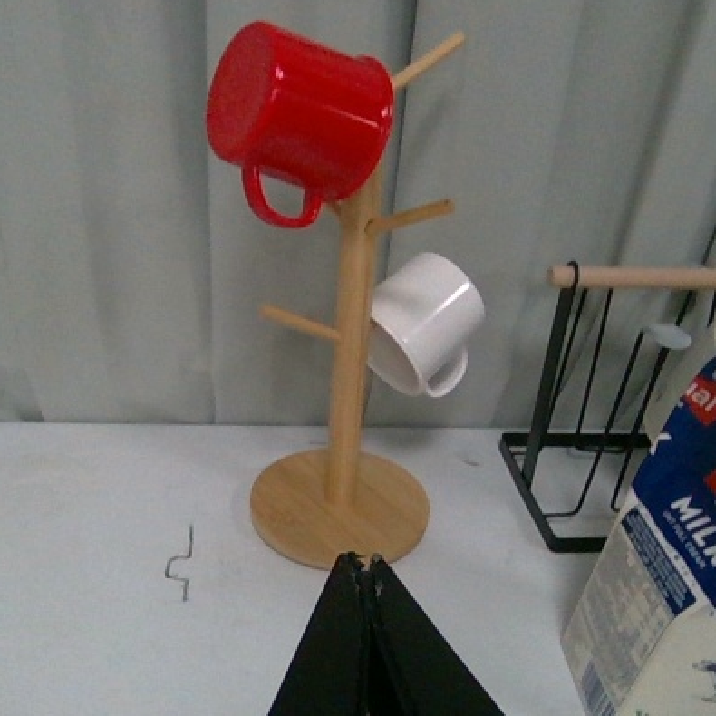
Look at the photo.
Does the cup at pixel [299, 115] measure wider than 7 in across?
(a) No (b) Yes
a
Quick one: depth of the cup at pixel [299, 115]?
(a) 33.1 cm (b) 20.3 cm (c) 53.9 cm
a
